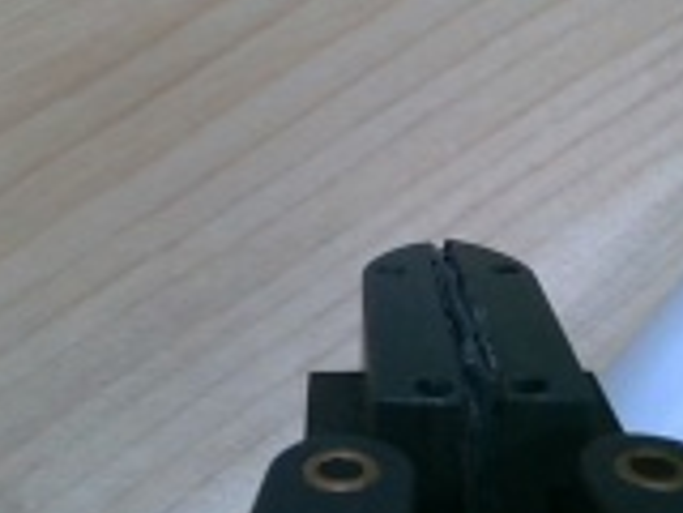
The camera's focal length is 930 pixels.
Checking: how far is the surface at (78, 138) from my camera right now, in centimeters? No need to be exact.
17cm, roughly.
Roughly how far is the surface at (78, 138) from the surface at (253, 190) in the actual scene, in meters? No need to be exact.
Roughly 0.03m.
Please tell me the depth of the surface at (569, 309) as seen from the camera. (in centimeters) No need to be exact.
15cm, roughly.
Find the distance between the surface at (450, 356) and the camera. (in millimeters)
It's 86mm away.
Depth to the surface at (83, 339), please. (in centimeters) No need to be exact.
It's about 15cm away.
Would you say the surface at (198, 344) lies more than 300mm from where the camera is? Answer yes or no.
No
